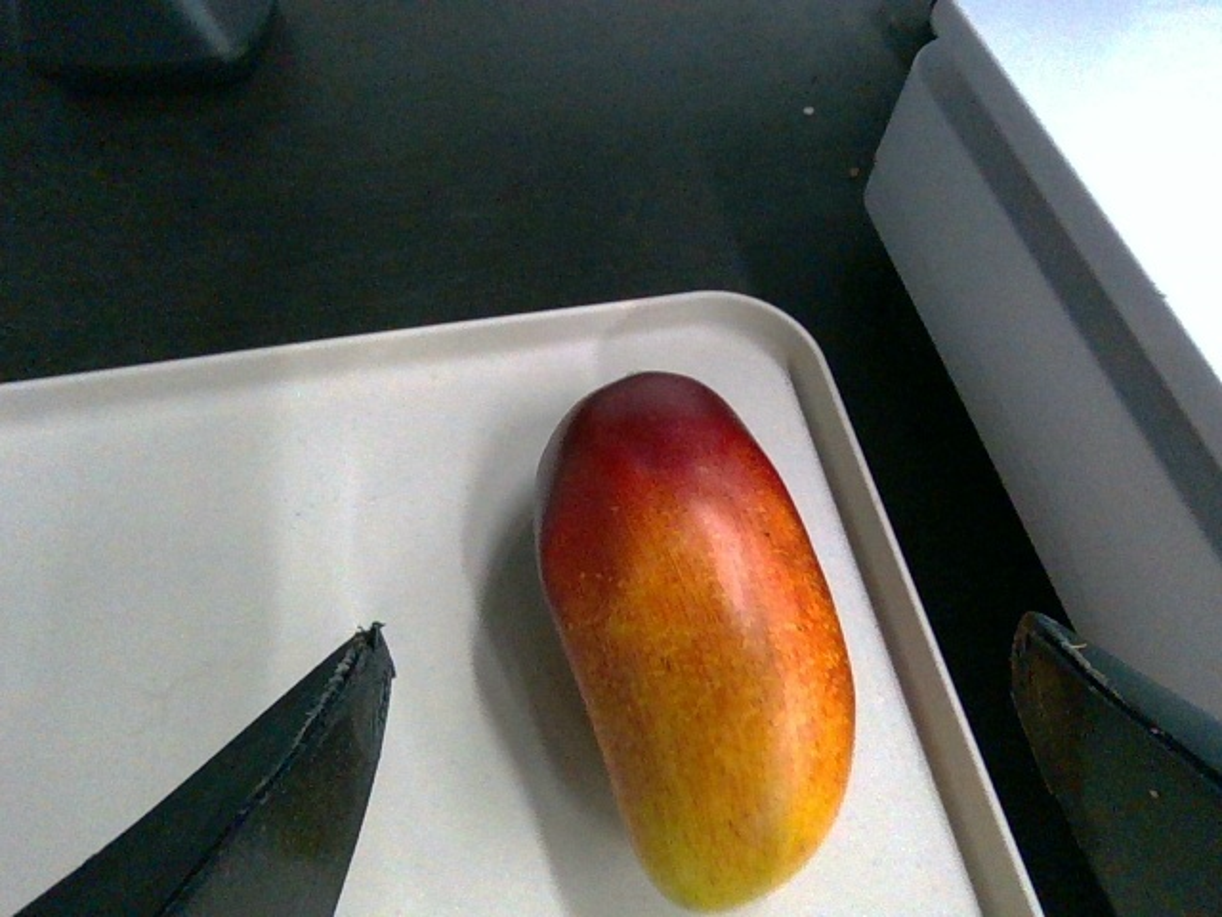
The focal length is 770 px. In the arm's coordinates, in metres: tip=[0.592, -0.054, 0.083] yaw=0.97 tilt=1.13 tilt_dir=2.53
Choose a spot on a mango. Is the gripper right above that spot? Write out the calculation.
Mango: at (684, 587)
Spot straight below the gripper: (678, 742)
Gap right in the picture ≈ 0.002 m
Gap up in the picture ≈ 0.026 m
Picture right, in the arm's axes = (cos(yaw), sin(yaw)) = (cos(0.97), sin(0.97)) = (0.565, 0.825)
Picture up, in the arm's axes = (-sin(yaw), cos(yaw)) = (-0.825, 0.565)
Move = gap right × picture right + gap up × picture up = 0.002 × (0.565, 0.825) + 0.026 × (-0.825, 0.565) = (-0.020, 0.016) m
New position = tip + move = (0.592, -0.054) + (-0.020, 0.016) = (0.572, -0.038) m
Length of the move = √((-0.020)² + 0.016²) = 0.026 m
Lined up (within 0.02 m)? 0.026 ≥ 0.02, so no
